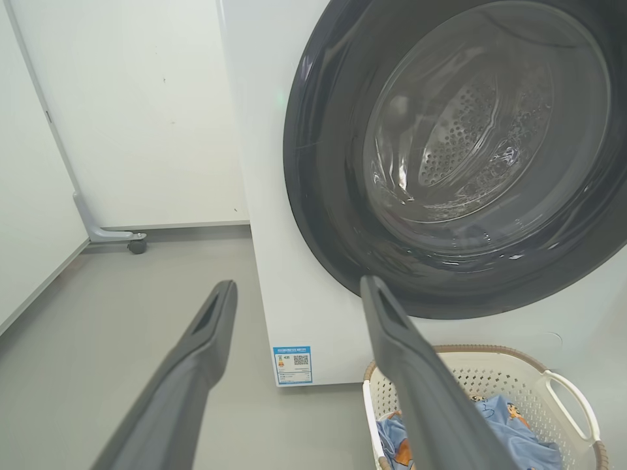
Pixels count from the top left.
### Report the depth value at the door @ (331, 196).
0.404 m.

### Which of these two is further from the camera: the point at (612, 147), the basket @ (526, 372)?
The basket @ (526, 372).

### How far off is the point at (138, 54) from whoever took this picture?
0.798 m.

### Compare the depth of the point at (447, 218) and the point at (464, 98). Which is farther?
The point at (447, 218).

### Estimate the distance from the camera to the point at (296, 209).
0.396 m.

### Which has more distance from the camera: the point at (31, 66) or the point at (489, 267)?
The point at (31, 66).

